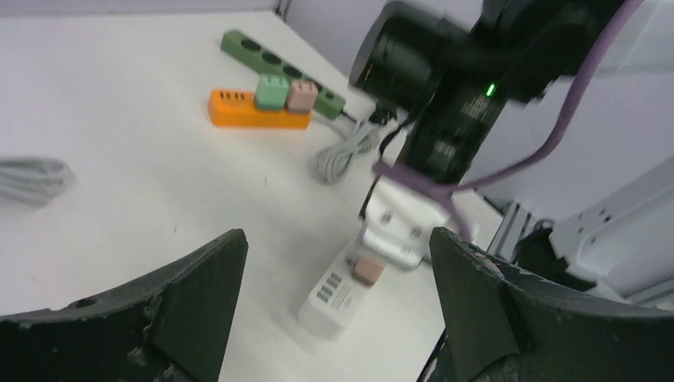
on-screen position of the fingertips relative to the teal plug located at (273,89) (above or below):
below
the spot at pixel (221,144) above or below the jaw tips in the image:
above
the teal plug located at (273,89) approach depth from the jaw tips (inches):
13.7
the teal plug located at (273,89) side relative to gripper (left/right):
left
